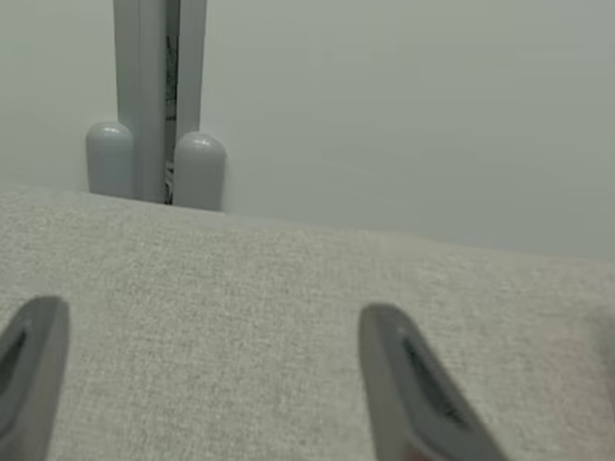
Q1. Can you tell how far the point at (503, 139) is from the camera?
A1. 56.3 cm

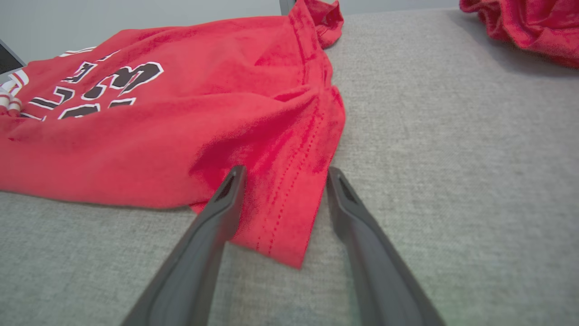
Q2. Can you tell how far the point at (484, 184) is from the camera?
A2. 9.4 cm

